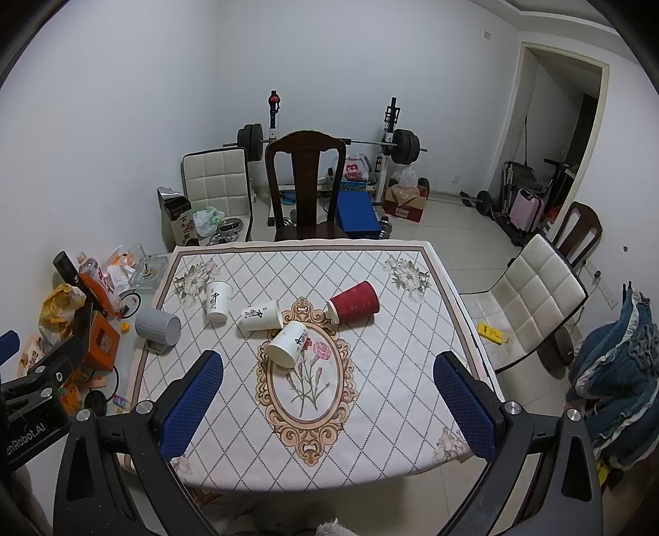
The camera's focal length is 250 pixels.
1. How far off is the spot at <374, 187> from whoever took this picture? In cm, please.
Approximately 231.9 centimetres.
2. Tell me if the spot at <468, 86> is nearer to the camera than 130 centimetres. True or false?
False.
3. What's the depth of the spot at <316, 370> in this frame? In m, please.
Approximately 0.537 metres.
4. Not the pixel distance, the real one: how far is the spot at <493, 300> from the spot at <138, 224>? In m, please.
Approximately 1.704 metres.
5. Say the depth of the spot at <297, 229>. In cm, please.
Approximately 143.5 centimetres.
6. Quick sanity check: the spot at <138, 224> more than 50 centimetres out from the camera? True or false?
True.
